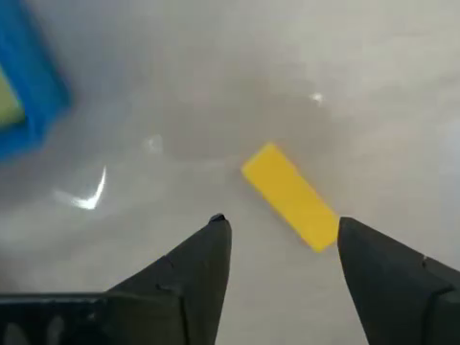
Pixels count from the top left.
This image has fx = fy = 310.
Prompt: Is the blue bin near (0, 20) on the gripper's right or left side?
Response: Left.

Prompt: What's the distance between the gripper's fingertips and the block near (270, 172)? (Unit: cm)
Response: 7.6 cm.

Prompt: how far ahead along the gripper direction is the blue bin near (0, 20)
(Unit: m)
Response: 0.058 m.

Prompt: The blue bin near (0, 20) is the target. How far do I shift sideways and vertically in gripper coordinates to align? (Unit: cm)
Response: 12.7 cm to the left, 7.4 cm up.

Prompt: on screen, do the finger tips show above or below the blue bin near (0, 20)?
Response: Below.

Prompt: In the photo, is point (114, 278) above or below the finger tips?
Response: Below.

